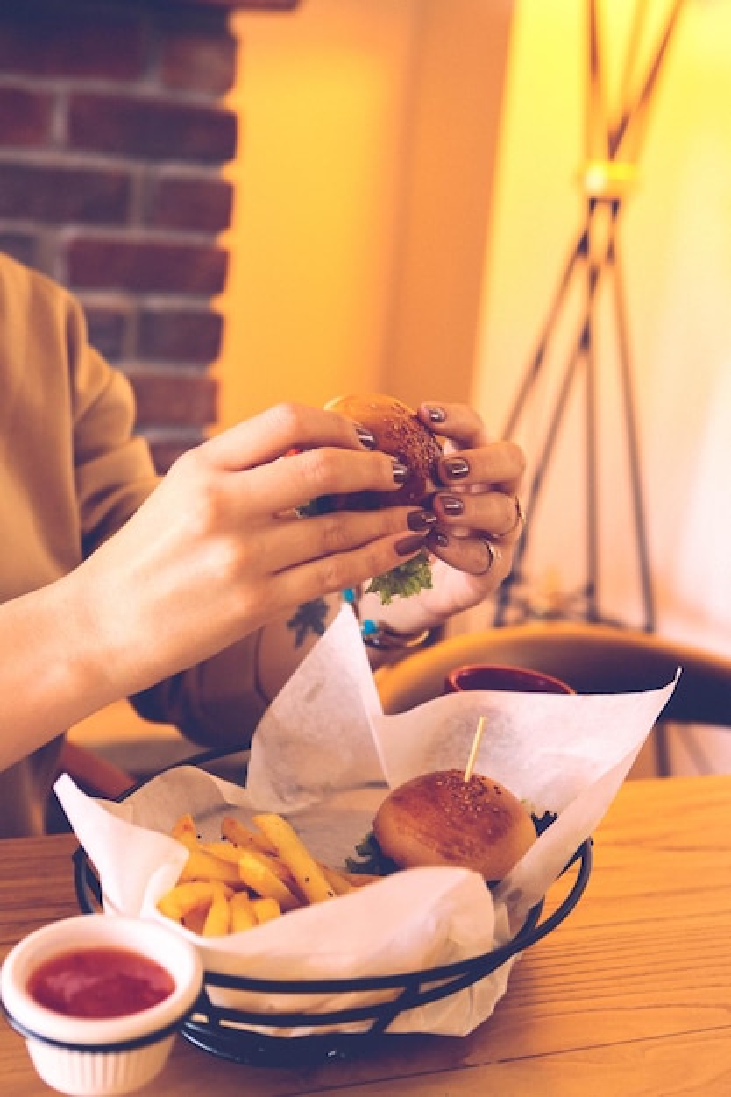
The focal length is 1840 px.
the surface at (153,123) vs the white parchment paper liner farther = surface at (153,123)
range to the black wire basket at (347,1019) (cm) = 71.8
the surface at (521,638) depth estimate (cm) = 127.0
the small burger in hand at (411,493) range from camera (cm) = 88.8
far object the red brick at (151,128) vs the surface at (654,675) = red brick at (151,128)
depth reading for the surface at (32,354) (cm) = 109.6
straight-line distance the red brick at (151,128) to the small burger in hand at (411,493) (cm) = 69.8
